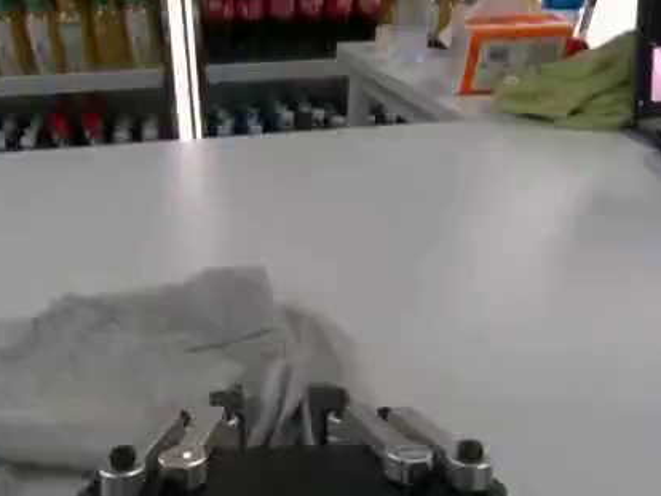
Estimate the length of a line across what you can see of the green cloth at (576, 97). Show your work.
Real size ≈ 8.9 cm
Edge pixels: (563, 60), (588, 128)
Size in pixels = √((588 - 563)² + (128 - 60)²) = 72 px
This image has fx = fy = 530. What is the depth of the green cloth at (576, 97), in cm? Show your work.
Depth = focal length × real size / size in pixels = 530 × 8.9 / 72 = 65.5 cm
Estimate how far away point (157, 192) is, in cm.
46.0
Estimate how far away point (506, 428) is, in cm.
24.2
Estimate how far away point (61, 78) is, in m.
1.175
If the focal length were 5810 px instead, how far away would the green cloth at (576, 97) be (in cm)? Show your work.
Depth = focal length × real size / size in pixels = 5810 × 8.9 / 72 = 718.2 cm
